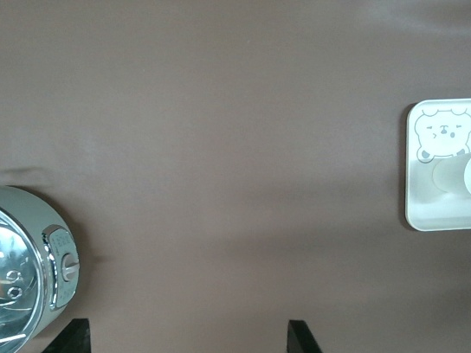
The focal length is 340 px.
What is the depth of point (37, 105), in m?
0.545
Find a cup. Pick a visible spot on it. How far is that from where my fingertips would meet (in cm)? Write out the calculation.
Where the fingertips would meet: pixel (188, 338), depth ≈ 16.4 cm
Cup: pixel (458, 175), depth ≈ 51.0 cm
Ahead = object depth − fingertip depth = 51.0 − 16.4 = 34.6 cm
Right of the fingertips ≈ 39.2 cm
Down from the fingertips ≈ -11.8 cm
Total distance = √(ahead² + right² + down²) = √(34.6² + 39.2² + (-11.8)²) = 53.6 cm
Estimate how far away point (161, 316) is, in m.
0.586
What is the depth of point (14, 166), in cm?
55.3
